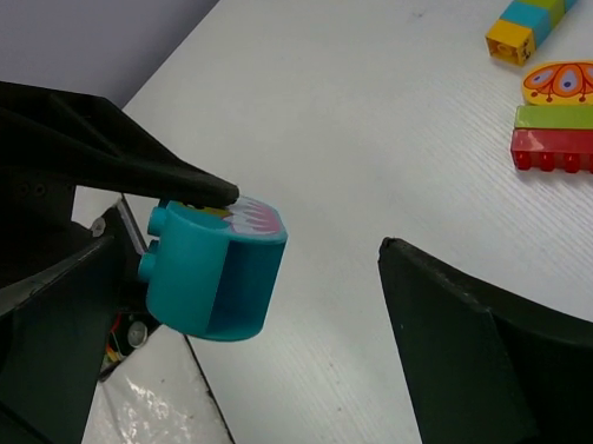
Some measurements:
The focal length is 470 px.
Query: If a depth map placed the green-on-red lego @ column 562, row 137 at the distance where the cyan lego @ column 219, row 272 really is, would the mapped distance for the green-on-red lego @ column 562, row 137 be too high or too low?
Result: too low
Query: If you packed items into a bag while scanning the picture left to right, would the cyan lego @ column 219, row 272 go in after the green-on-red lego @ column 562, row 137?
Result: no
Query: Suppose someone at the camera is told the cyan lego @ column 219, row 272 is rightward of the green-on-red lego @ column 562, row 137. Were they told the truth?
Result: no
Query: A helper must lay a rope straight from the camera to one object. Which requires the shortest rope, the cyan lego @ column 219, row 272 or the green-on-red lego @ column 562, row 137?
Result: the cyan lego
